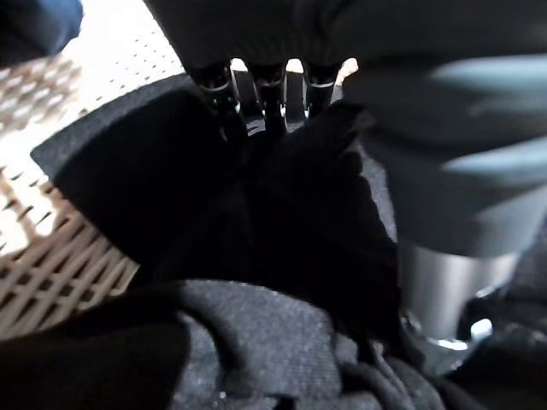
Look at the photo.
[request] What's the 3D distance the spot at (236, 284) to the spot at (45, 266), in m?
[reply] Roughly 0.102 m
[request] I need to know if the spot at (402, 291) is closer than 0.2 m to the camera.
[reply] Yes
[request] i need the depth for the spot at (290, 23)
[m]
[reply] Roughly 0.063 m
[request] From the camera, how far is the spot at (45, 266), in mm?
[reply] Roughly 117 mm
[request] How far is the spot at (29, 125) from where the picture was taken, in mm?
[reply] Roughly 138 mm
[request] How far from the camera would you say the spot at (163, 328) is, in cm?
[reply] Roughly 6.5 cm
